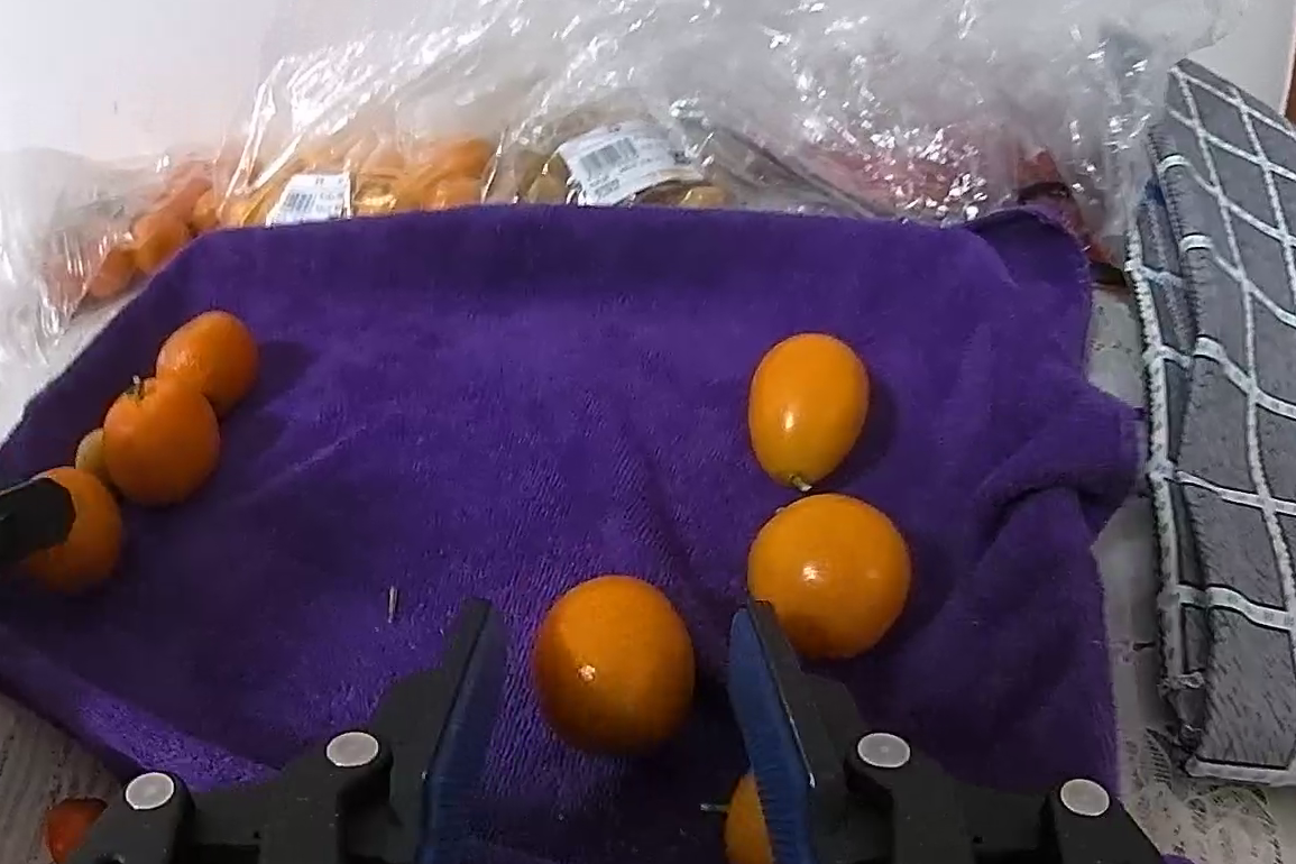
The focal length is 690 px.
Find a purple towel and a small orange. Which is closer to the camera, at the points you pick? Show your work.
Purple towel: pixel (513, 352), depth ≈ 23.0 cm
Small orange: pixel (615, 660), depth ≈ 11.8 cm
Depths: 11.8 < 23.0
Closer to the camera: small orange
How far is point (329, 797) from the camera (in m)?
0.067
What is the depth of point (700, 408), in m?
0.202
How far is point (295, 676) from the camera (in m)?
0.150
